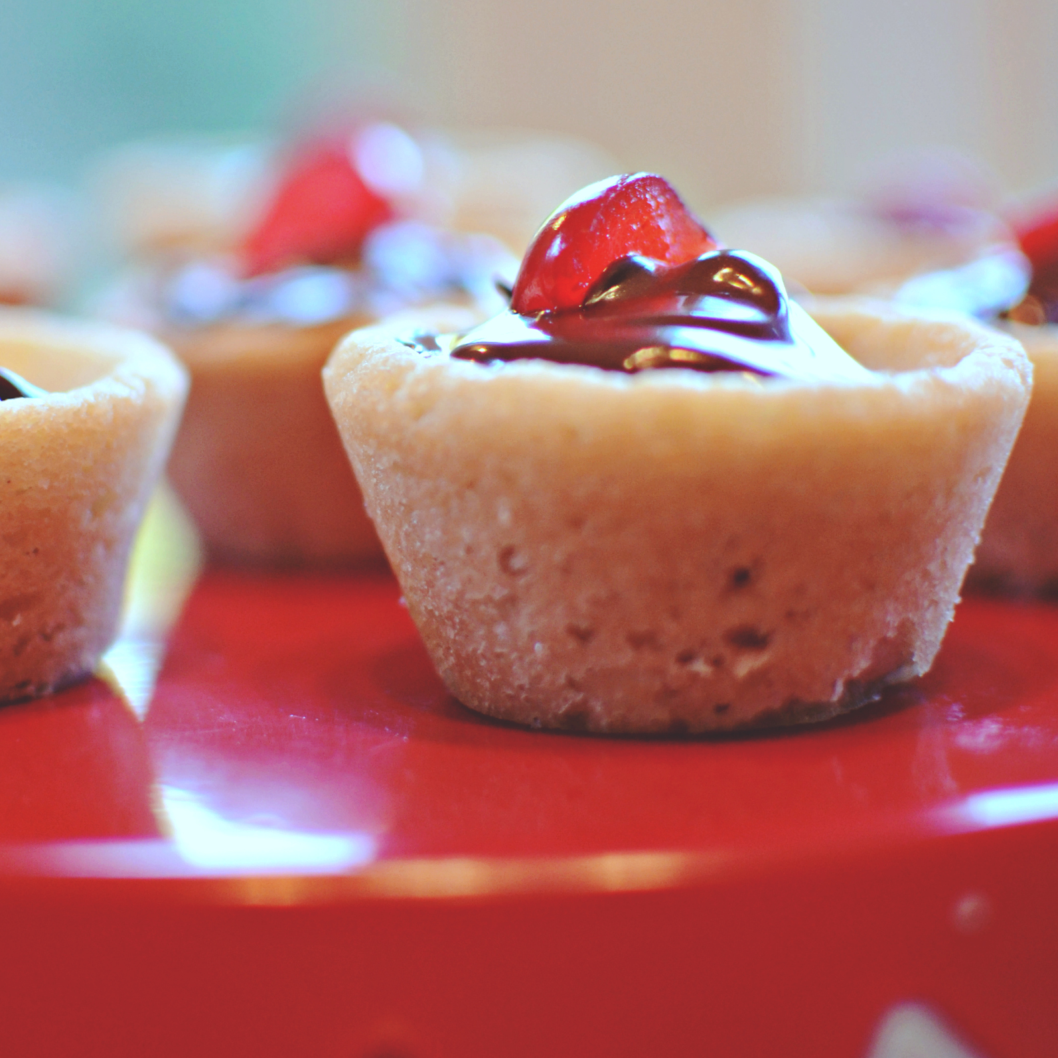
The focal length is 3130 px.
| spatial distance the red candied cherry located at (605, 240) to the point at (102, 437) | 4 centimeters. |
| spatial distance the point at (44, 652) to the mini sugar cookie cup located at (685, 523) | 5 centimeters. |
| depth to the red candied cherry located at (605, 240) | 22 centimeters. |
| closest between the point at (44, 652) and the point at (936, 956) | The point at (936, 956). |
